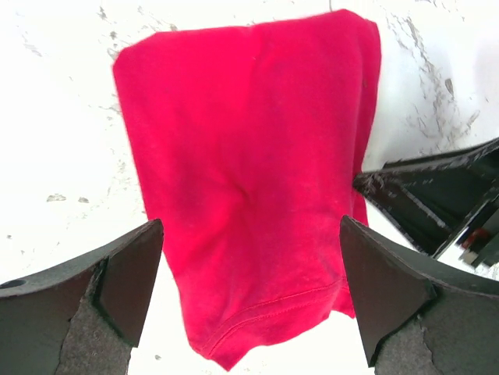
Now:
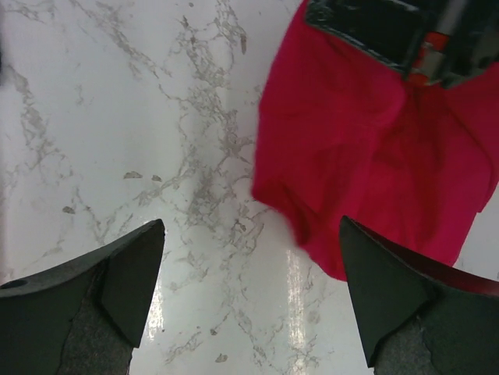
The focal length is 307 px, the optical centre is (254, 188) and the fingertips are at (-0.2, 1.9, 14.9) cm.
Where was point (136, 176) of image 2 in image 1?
[60, 199]
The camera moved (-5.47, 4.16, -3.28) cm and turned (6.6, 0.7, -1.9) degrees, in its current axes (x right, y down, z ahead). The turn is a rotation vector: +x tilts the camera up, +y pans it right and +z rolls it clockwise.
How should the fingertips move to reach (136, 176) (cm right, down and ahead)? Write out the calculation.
In image 1: (60, 199)
Lens distortion: small
With the camera's turn undone = (60, 199) rotated by (-6.6, -0.7, 1.9) degrees = (52, 228)
Disparity in x = 52 - 136 = -84 px
Pixels from centre = 52 - 254 = -202 px
Depth = (focal length * move right - pixels from centre * move ahead) / disparity = (307 * (-5.47) - (-202) * (-3.28)) / (-84) = (-1679.29 - 662.56) / (-84) = -2341.85 / (-84) = 27.9 cm
Right of the camera = (x - centre x) * depth / focal length = (136 - 254) * 27.9 / 307 = -10.7 cm
Down from the camera = (y - centre y) * depth / focal length = (176 - 188) * 27.9 / 307 = -1.1 cm
Offset = (right, down, depth) - fingertips = (-10.7, -1.1, 27.9) - (-0.2, 1.9, 14.9) = (-10.5, -3.0, 13.0) cm
Between the fingers? no
